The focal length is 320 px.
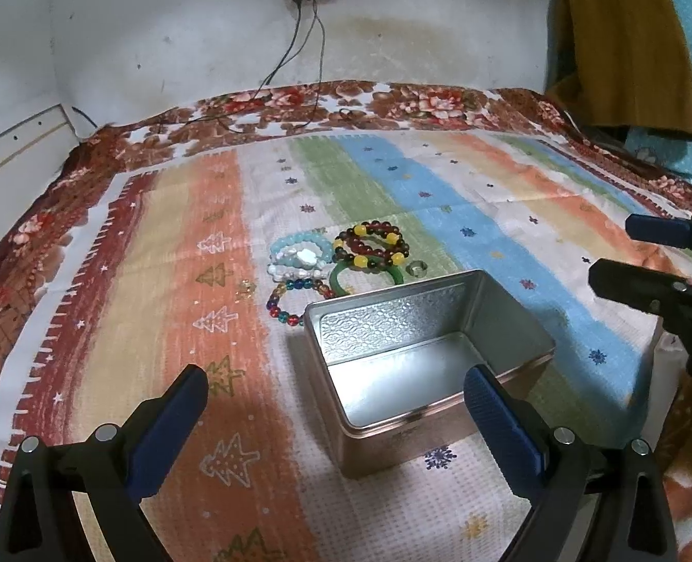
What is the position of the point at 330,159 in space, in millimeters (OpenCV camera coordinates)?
(-29, -240, 591)

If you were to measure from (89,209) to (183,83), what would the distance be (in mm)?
678

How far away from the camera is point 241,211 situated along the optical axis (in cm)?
43.0

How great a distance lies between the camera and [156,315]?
10.74 inches

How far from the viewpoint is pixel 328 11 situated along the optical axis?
80.8 cm

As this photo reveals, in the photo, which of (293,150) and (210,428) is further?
(293,150)

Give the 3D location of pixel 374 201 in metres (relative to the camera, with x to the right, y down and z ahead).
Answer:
(0.042, -0.118, 0.458)

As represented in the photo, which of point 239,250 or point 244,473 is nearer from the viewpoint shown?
point 244,473

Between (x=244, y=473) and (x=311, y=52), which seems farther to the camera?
(x=311, y=52)

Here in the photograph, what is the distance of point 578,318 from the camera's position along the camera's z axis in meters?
0.270

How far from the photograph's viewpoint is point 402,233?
15.42 inches

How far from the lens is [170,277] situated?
1.048 ft

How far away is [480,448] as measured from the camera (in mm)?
182

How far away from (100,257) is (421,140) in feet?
2.360

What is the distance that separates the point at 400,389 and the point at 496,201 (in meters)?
0.386

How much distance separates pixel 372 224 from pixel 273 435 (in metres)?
0.283

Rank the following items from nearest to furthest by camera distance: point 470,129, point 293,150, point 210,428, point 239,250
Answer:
point 210,428 < point 239,250 < point 293,150 < point 470,129

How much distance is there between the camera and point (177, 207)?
17.67 inches

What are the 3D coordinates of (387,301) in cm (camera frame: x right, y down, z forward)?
(2.9, 1.4, 21.8)

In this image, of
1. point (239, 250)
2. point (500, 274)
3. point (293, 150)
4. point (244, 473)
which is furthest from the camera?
point (293, 150)

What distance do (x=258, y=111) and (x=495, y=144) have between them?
0.712m

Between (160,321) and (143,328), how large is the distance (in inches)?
0.77

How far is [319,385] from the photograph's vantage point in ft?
0.554
